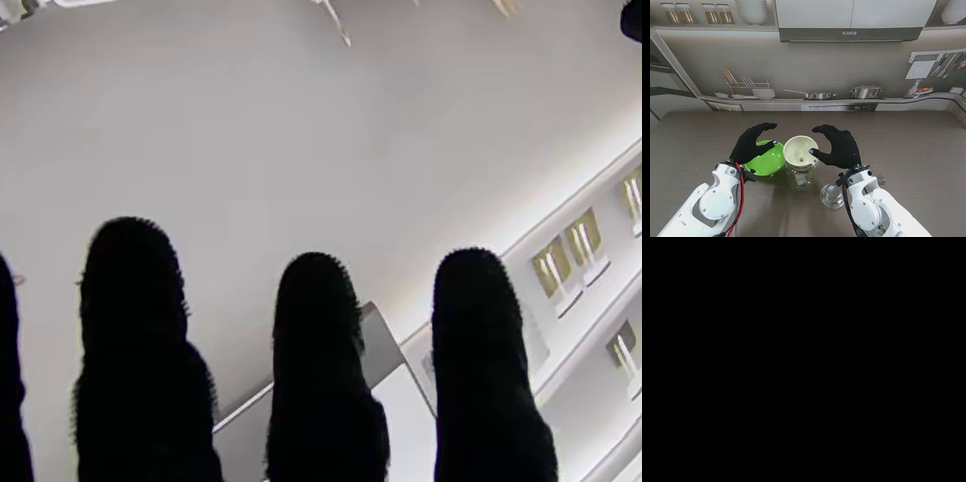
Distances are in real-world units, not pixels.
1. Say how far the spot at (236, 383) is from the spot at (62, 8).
0.270 m
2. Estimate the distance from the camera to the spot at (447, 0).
0.565 m
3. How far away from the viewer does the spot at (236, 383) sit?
0.472 m
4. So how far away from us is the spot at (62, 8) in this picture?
0.426 m
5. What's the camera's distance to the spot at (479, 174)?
0.578 m
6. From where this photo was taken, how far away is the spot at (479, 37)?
0.580 m
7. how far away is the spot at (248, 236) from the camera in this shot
0.478 m
